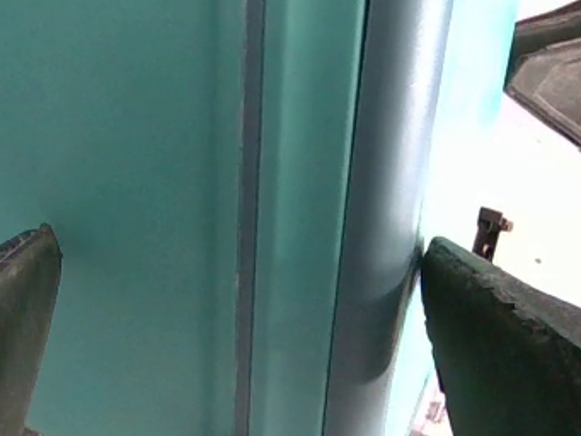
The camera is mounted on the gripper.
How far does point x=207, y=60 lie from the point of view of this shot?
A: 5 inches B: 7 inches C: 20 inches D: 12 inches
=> A
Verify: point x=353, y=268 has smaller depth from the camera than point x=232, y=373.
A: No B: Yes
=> B
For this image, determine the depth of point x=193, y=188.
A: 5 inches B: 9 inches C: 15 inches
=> A
